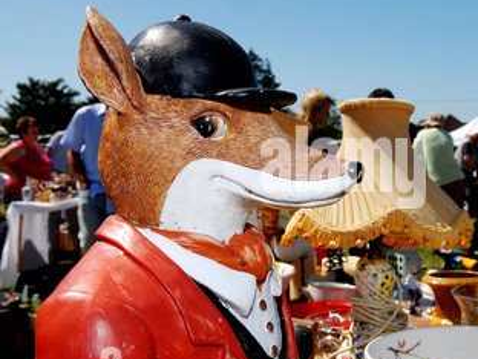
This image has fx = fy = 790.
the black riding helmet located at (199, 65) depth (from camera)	919 mm.
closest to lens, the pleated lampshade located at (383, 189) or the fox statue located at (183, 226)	The fox statue.
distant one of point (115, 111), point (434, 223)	Point (434, 223).
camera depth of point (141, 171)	910 mm.
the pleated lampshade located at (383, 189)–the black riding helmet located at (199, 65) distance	396 mm.
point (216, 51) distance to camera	935 mm.
